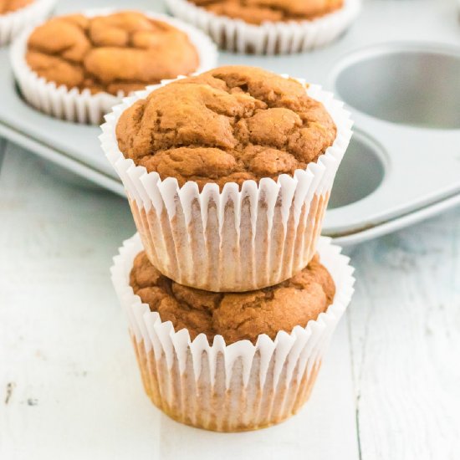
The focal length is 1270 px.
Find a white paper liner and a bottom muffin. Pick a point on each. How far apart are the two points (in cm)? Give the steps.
White paper liner: pixel (231, 214), depth ≈ 35.6 cm
Bottom muffin: pixel (231, 339), depth ≈ 37.3 cm
Difference across the image ≈ 3.7 cm
Depth difference = 37.3 − 35.6 = 1.7 cm
Straight-line distance = √(difference across the image² + depth difference²) = √(3.7² + 1.7²) = 4.1 cm
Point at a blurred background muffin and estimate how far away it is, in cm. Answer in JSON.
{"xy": [104, 59], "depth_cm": 49.1}
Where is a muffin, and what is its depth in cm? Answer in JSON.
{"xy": [228, 174], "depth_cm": 35.4}
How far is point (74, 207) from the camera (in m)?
0.503
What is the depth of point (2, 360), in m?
0.422
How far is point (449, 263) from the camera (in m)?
0.478
